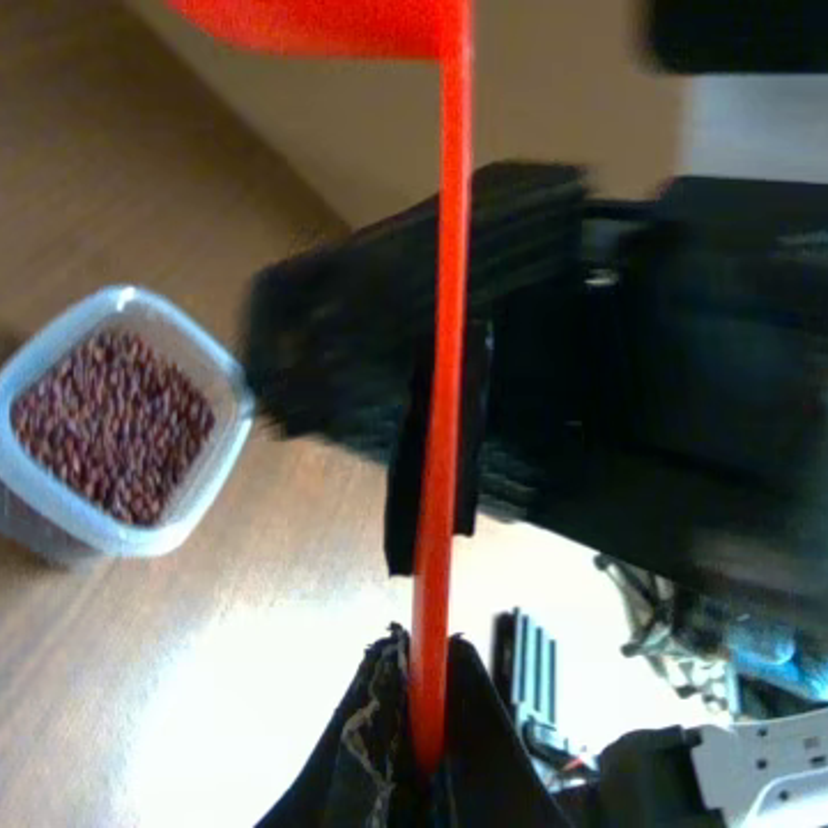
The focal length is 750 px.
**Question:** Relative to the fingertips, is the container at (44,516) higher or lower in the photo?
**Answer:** In the photo, the container at (44,516) appears higher than the fingertips.

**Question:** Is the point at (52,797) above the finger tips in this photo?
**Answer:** No.

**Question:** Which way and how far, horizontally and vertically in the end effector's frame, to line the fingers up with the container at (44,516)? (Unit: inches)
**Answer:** The gripper should go 6.9 inches left and 4.6 inches down.

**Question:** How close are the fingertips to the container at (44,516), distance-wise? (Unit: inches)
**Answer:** I'd put it at 11.7 inches.

